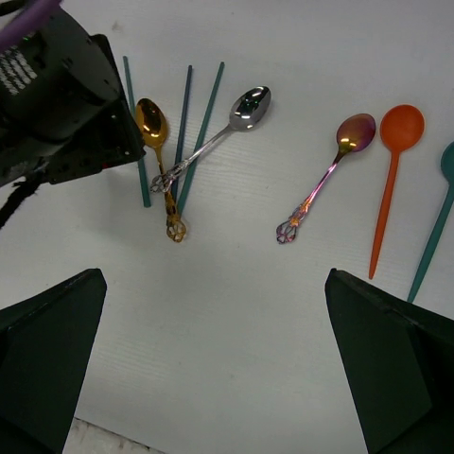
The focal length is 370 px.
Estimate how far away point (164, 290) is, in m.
0.391
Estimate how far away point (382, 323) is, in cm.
9.7
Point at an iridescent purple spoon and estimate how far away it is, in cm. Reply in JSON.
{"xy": [357, 131], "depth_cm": 37.0}
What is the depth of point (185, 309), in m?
0.385
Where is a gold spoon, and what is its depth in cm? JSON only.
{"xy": [151, 122], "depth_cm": 40.3}
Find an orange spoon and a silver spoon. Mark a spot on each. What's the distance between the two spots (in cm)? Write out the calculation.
Orange spoon: at (401, 130), depth ~ 36.6 cm
Silver spoon: at (250, 108), depth ~ 38.8 cm
Gap across the image ~ 15.0 cm
Depth gap = 38.8 - 36.6 = 2.2 cm
Distance = sqrt(gap across the image**2 + depth gap**2) = sqrt(15.0**2 + 2.2**2) = 15.2 cm
